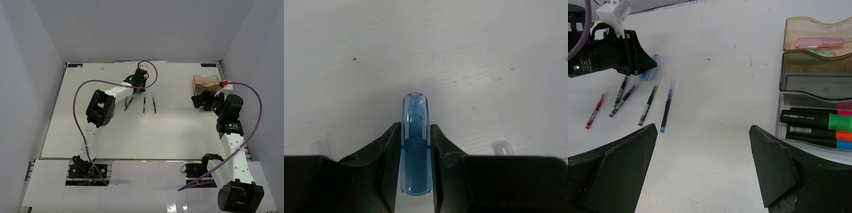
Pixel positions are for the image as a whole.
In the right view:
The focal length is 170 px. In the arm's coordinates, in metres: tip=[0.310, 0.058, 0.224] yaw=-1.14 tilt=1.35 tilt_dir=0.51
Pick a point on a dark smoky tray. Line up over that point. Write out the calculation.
Dark smoky tray: pixel (816, 82)
Where the gripper would land: (744, 163)
Gap right in the picture ≈ 0.154 m
Gap up in the picture ≈ 0.143 m
Picture right, in the arm's axes = (cos(yaw), sin(yaw)) = (cos(-1.14), sin(-1.14)) = (0.418, -0.909)
Picture up, in the arm's axes = (-sin(yaw), cos(yaw)) = (0.909, 0.418)
Move = gap right × picture right + gap up × picture up = 0.154 × (0.418, -0.909) + 0.143 × (0.909, 0.418) = (0.194, -0.080) m
New position = tip + move = (0.310, 0.058) + (0.194, -0.080) = (0.504, -0.022) m
Distance to move = √(0.194² + (-0.080)²) = 0.210 m
Lined up before moving (within 0.02 m)? 0.210 ≥ 0.02, so no
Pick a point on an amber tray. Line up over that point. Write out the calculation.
Amber tray: pixel (790, 33)
Where the gripper would land: (744, 163)
Gap right in the picture ≈ 0.122 m
Gap up in the picture ≈ 0.244 m
Picture right, in the arm's axes = (cos(yaw), sin(yaw)) = (cos(-1.14), sin(-1.14)) = (0.418, -0.909)
Picture up, in the arm's axes = (-sin(yaw), cos(yaw)) = (0.909, 0.418)
Move = gap right × picture right + gap up × picture up = 0.122 × (0.418, -0.909) + 0.244 × (0.909, 0.418) = (0.273, -0.009) m
New position = tip + move = (0.310, 0.058) + (0.273, -0.009) = (0.583, 0.049) m
Distance to move = √(0.273² + (-0.009)²) = 0.273 m
Lined up before moving (within 0.02 m)? 0.273 ≥ 0.02, so no
